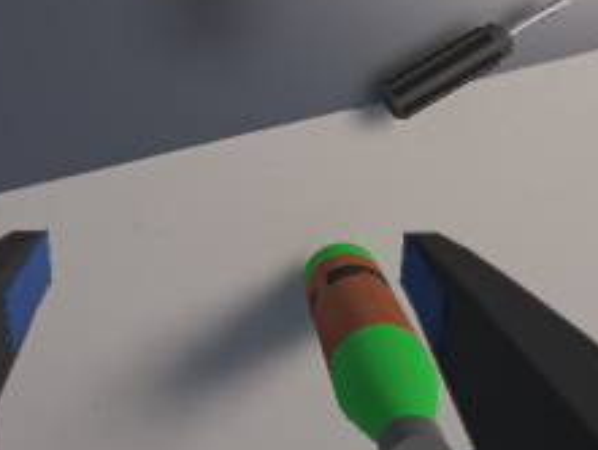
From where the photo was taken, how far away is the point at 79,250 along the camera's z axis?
417mm

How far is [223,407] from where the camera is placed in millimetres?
479

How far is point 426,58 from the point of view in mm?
388

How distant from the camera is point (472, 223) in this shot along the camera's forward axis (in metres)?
0.45

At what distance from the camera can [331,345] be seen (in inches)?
14.16

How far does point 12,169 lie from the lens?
39.1 cm
